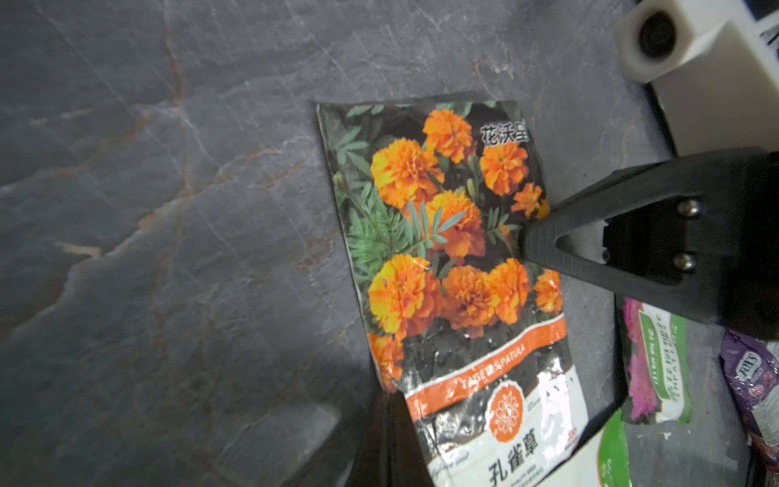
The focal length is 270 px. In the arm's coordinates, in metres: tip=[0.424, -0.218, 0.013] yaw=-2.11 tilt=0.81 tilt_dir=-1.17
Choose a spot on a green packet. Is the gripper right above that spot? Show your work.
Green packet: at (599, 465)
Going straight down, the gripper lands at: (380, 396)
Offset right in the picture ≈ 0.152 m
Offset up in the picture ≈ -0.063 m
Picture right, in the arm's axes = (cos(yaw), sin(yaw)) = (cos(-2.11), sin(-2.11)) = (-0.513, -0.858)
Picture up, in the arm's axes = (-sin(yaw), cos(yaw)) = (0.858, -0.513)
Move = offset right × picture right + offset up × picture up = 0.152 × (-0.513, -0.858) + (-0.063) × (0.858, -0.513) = (-0.132, -0.098) m
New position = tip + move = (0.424, -0.218) + (-0.132, -0.098) = (0.292, -0.316) m
Distance to move = √((-0.132)² + (-0.098)²) = 0.164 m
Lined up (within 0.02 m)? 0.164 ≥ 0.02, so no
